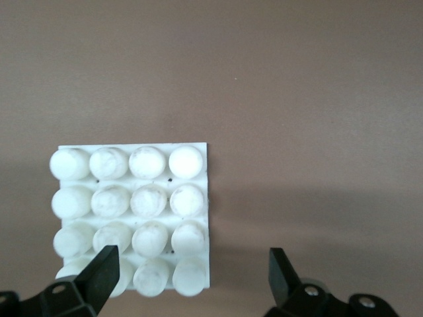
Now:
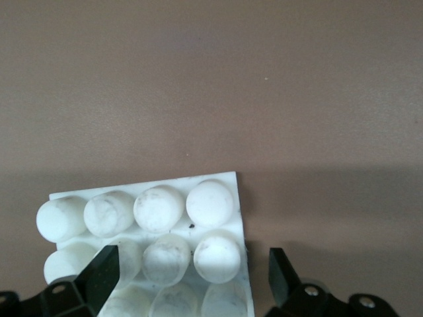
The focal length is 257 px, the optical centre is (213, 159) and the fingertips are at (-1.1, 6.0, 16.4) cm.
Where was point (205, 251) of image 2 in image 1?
[179, 194]
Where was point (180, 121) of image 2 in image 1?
[169, 102]
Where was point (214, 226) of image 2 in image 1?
[187, 178]
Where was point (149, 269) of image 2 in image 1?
[136, 205]
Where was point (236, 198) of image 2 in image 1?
[205, 162]
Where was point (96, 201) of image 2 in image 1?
[101, 151]
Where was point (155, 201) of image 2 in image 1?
[147, 155]
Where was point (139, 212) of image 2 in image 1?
[134, 162]
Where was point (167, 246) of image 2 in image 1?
[151, 189]
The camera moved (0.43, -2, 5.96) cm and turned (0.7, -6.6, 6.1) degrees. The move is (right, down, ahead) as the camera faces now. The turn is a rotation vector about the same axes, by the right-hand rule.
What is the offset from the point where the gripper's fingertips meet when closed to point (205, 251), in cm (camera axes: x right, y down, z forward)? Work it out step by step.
In image 1: (179, 194)
Lens distortion: small
Corrected for the turn = (179, 194) rotated by (-0.7, 6.6, -6.1) degrees = (213, 199)
Parallax in y = 199 − 251 = -52 px
Pixels from centre = 199 − 159 = 40 px
Depth = (focal length × move down − pixels from centre × move ahead) ÷ parallax = (257 × (-2) − 40 × 5.96) ÷ (-52) = (-514 − 238.4) ÷ (-52) = -752.4 ÷ (-52) = 14.5 cm
Right of the camera = (x − centre x) × depth ÷ focal length = (205 − 213) × 14.5 ÷ 257 = -0.5 cm
Down from the camera = (y − centre y) × depth ÷ focal length = (251 − 159) × 14.5 ÷ 257 = 5.2 cm
Offset = (right, down, depth) − fingertips = (-0.5, 5.2, 14.5) − (-1.1, 6.0, 16.4) = (0.6, -0.8, -1.9) cm
Would the fingertips close on that exact spot? yes
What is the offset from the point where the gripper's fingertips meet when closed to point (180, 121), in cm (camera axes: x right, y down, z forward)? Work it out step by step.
In image 1: (169, 102)
Lens distortion: small
Corrected for the turn = (169, 102) rotated by (-0.7, 6.6, -6.1) degrees = (194, 109)
Parallax in x = 194 − 180 = 14 px
Pixels from centre = 194 − 213 = -19 px
Depth = (focal length × move right − pixels from centre × move ahead) ÷ parallax = (257 × 0.43 − (-19) × 5.96) ÷ 14 = (110.51 − (-113.24)) ÷ 14 = 223.75 ÷ 14 = 16.0 cm
Right of the camera = (x − centre x) × depth ÷ focal length = (180 − 213) × 16.0 ÷ 257 = -2.1 cm
Down from the camera = (y − centre y) × depth ÷ focal length = (121 − 159) × 16.0 ÷ 257 = -2.4 cm
Offset = (right, down, depth) − fingertips = (-2.1, -2.4, 16.0) − (-1.1, 6.0, 16.4) = (-1.0, -8.4, -0.4) cm
Would the fingertips close on that exact spot? no
